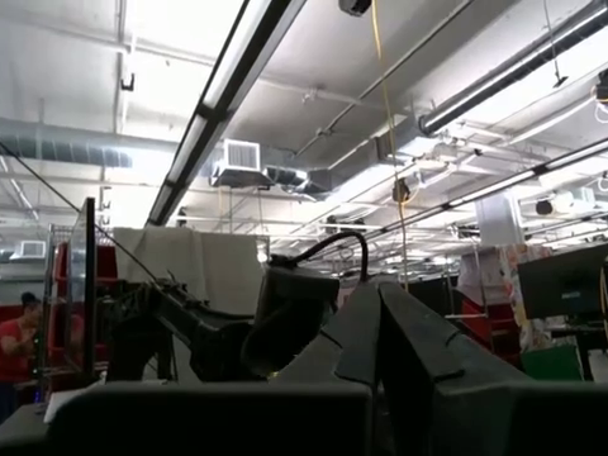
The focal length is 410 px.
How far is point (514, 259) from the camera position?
3.623 meters

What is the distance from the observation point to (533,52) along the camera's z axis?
268.6 centimetres

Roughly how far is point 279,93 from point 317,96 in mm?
322

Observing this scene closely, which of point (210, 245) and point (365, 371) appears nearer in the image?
point (365, 371)

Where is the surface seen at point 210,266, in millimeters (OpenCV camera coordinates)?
(-526, 222, 2398)

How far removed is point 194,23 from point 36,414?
2.416 m

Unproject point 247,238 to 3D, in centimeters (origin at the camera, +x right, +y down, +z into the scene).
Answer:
(-33.8, 6.6, 255.2)

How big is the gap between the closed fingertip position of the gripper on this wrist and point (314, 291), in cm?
24.6

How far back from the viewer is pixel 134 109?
3.553m

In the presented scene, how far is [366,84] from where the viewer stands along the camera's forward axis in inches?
133.98

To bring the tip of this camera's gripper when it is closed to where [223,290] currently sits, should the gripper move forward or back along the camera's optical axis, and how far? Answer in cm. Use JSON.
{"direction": "forward", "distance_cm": 228.6}

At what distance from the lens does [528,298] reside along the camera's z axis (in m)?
2.846

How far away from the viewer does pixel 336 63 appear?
3.167m

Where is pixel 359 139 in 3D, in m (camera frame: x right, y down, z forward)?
(0.579, -0.912, 4.247)

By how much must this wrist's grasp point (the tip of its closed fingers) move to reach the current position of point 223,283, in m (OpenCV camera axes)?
(-0.475, 0.298, 2.297)

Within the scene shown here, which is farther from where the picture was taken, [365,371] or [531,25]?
[531,25]

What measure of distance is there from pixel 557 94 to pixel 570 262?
1.833 m

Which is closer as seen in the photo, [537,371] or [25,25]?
[25,25]

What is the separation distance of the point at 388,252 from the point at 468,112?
8.166 ft

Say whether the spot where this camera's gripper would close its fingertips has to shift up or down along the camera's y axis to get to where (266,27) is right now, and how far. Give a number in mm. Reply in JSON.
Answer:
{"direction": "up", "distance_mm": 879}

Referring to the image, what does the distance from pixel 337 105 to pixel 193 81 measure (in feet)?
4.060

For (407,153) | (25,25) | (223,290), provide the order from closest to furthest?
1. (223,290)
2. (25,25)
3. (407,153)

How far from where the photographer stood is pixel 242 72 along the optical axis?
6.764ft

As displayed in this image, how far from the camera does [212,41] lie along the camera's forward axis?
112.74 inches

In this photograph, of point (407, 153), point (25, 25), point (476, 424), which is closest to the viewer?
point (476, 424)

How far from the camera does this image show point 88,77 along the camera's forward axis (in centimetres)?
319.0

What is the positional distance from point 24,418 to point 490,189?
178.77 inches
